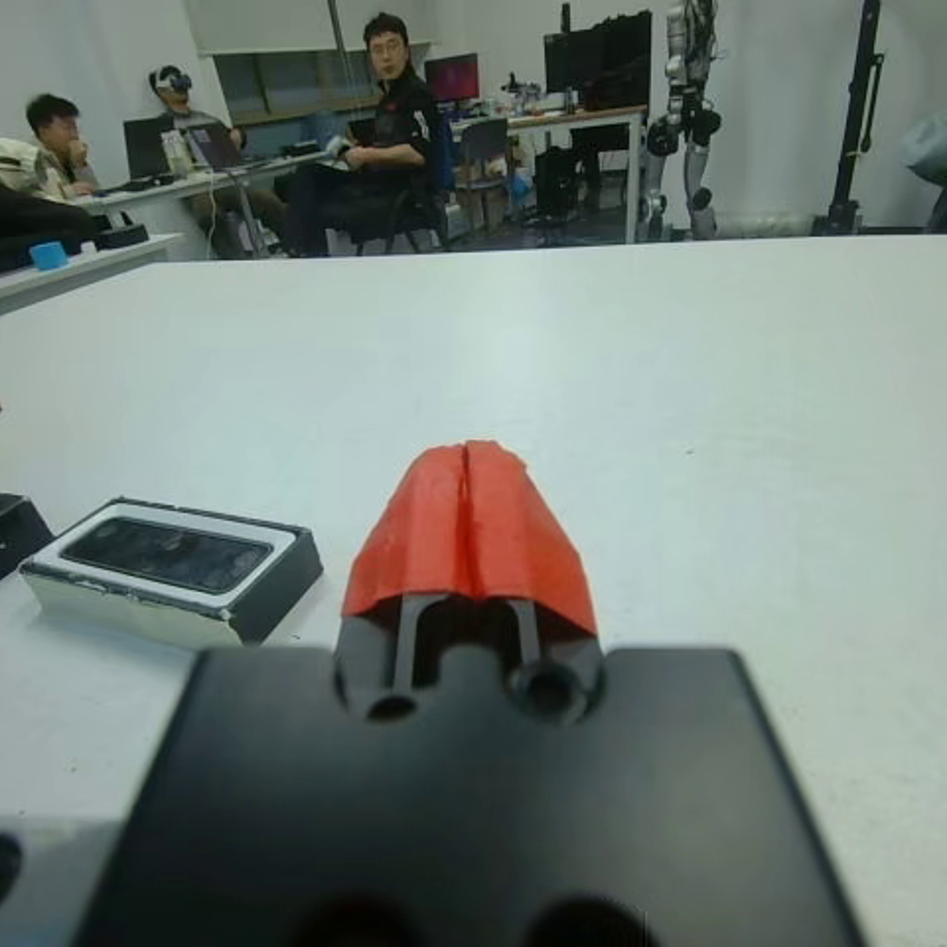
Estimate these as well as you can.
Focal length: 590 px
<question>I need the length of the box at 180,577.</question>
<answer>Estimated 11 centimeters.</answer>
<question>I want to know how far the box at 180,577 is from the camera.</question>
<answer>Looks like 21 centimeters.</answer>
